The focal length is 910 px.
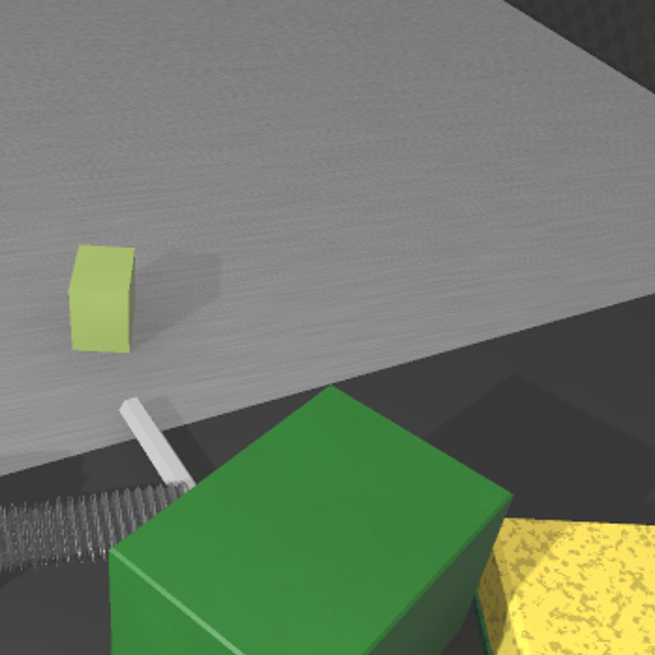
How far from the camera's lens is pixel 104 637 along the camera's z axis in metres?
0.249

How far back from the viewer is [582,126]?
58.7cm

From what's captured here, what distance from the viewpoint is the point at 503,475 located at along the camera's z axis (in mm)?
325

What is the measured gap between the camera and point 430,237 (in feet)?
1.488

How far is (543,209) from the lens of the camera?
49.2cm

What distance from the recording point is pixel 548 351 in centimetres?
38.9

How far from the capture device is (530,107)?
23.68 inches

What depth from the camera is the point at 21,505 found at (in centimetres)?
28.3
